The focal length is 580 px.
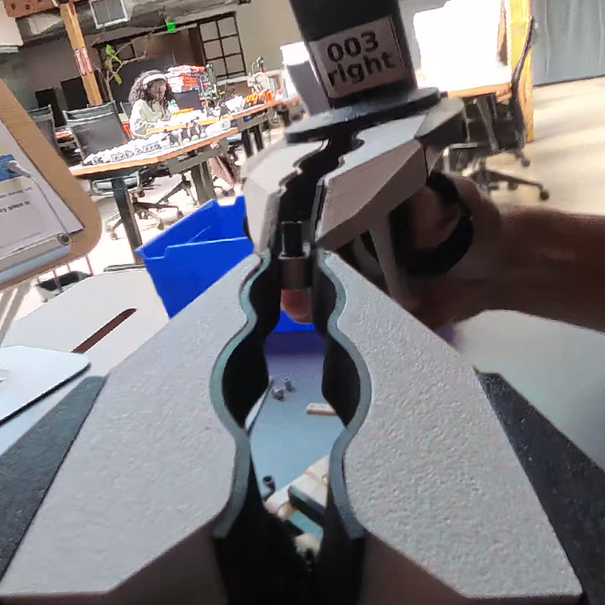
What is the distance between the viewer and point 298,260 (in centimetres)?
14.3

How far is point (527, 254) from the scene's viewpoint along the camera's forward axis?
1.088 ft

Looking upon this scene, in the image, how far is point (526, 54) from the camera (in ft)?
11.43

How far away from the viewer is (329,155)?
232 mm

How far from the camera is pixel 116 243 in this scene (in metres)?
4.45

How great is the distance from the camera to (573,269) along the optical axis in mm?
344

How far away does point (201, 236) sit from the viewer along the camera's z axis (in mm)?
703

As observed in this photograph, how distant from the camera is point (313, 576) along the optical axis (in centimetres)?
23.2
